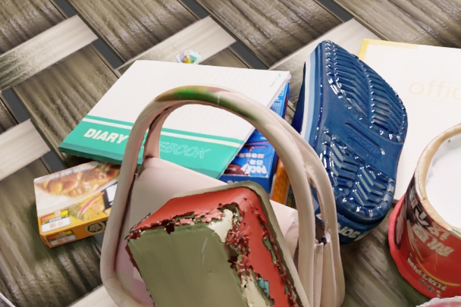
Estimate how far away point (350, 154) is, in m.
0.590
